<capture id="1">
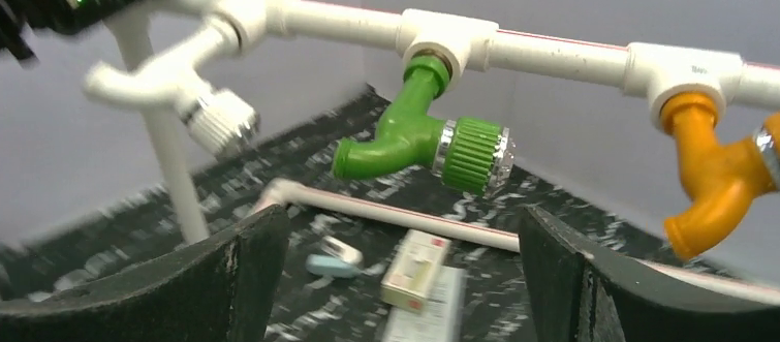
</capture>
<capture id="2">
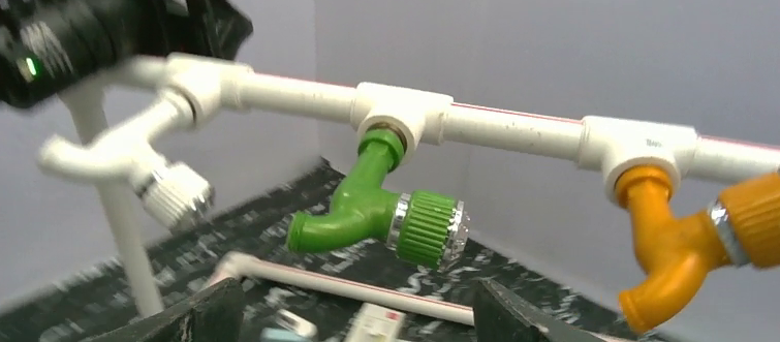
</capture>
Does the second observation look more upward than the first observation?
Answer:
yes
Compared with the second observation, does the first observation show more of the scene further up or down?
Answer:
down
